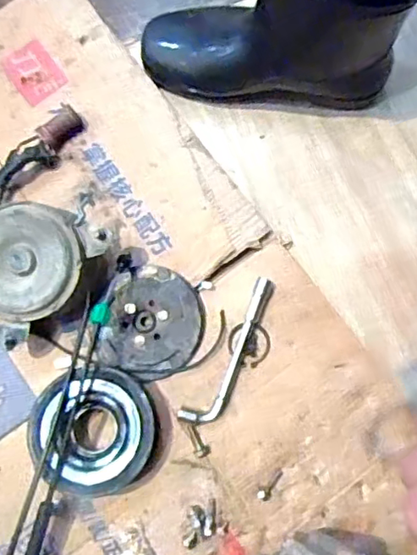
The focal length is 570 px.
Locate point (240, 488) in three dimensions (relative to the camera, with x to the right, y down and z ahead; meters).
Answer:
(0.028, 0.185, 0.500)

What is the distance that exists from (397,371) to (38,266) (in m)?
0.33

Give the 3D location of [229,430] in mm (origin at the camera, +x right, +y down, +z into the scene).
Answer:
(19, 136, 508)

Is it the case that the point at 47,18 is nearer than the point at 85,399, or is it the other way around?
the point at 85,399

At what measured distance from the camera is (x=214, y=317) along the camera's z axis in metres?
0.52

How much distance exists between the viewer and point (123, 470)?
47.2cm

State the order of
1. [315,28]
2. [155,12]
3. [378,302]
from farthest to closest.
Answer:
[155,12] > [378,302] > [315,28]

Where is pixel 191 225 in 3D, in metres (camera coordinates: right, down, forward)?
(-0.016, -0.050, 0.542)

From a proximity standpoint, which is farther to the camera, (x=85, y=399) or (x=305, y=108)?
(x=305, y=108)

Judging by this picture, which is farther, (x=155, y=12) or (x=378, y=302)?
(x=155, y=12)

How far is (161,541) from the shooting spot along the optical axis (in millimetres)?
494

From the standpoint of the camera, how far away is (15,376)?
20.81 inches

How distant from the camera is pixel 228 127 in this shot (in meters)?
0.58

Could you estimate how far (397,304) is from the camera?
1.753 ft

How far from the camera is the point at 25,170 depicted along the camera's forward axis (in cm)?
55.5

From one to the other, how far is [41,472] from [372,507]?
0.28 metres

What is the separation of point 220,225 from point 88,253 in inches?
5.11

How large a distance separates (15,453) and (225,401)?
19.0 centimetres

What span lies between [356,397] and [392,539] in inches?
4.77

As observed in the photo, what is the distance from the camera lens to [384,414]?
507mm

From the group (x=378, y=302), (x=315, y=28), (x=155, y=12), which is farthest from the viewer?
(x=155, y=12)

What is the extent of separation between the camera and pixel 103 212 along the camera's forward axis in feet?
1.82

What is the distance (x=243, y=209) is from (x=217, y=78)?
0.434ft
